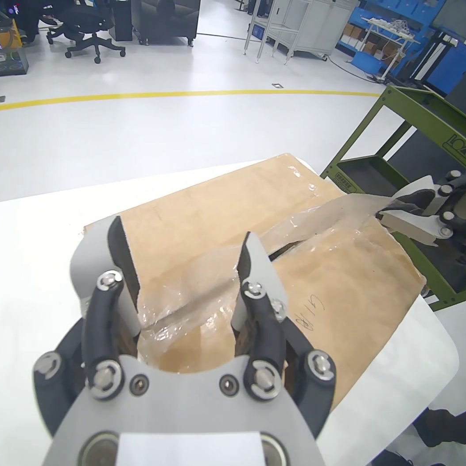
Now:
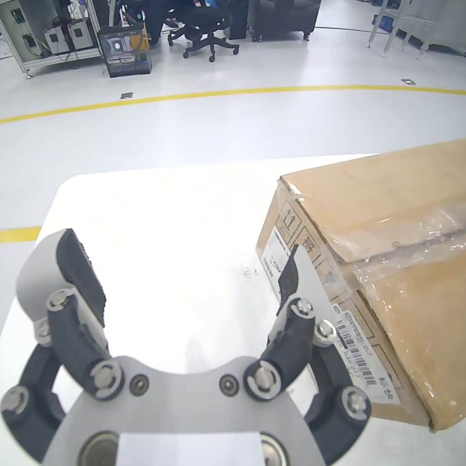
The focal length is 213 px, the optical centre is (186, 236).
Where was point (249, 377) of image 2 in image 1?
on the gripper
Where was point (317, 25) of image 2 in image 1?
[199, 32]
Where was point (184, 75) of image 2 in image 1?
[68, 77]
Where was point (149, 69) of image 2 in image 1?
[25, 69]
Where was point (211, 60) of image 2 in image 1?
[97, 61]
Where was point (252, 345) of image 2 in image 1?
hidden
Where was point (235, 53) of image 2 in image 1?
[122, 55]
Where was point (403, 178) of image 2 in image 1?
[218, 208]
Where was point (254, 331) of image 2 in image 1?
hidden
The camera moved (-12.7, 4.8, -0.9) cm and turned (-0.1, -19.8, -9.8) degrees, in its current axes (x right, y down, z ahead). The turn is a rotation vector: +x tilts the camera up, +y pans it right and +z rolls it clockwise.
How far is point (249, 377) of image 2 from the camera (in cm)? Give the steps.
In image 1: it moves with the camera, so can't triangulate
Depth ≈ 5.8 cm
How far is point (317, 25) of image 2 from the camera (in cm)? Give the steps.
In image 1: (199, 32)
Lens distortion: too large to triangulate
Depth ≈ 301.9 cm
